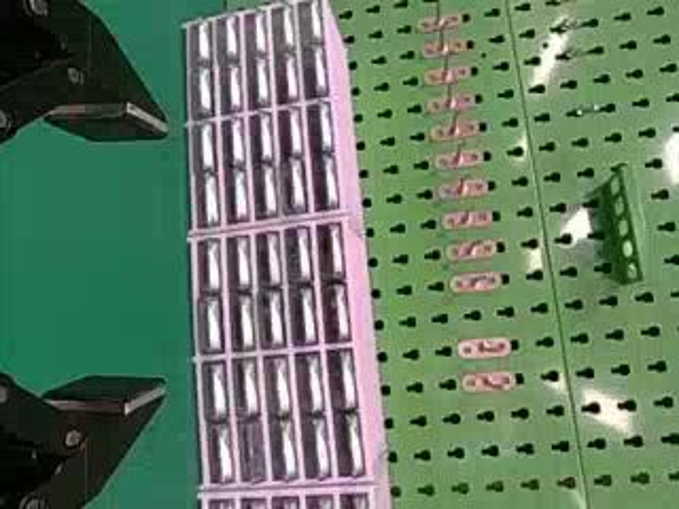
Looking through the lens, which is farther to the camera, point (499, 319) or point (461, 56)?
point (461, 56)

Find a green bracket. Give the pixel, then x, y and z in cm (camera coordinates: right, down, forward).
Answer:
(624, 227), at (39.4, -3.7, 60.7)

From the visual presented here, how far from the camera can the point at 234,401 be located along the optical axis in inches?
23.17

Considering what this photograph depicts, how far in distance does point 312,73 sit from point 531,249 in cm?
41.0

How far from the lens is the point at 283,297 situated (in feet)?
1.95

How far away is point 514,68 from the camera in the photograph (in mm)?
729

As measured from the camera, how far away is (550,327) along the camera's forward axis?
65.8cm

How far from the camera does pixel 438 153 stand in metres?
0.73

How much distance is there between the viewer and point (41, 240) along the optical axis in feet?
1.34

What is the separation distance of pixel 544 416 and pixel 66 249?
2.074 ft

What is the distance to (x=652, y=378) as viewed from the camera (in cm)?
61.7

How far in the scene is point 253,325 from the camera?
23.59 inches

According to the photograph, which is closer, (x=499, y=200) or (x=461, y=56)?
(x=499, y=200)

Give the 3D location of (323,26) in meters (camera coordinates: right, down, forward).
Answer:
(-0.021, -0.317, 0.639)

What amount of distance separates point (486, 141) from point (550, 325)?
304 mm

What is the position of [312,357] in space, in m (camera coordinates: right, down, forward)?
(-0.032, 0.129, 0.575)

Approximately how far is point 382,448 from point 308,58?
56.0 centimetres

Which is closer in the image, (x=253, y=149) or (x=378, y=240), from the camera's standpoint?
(x=253, y=149)
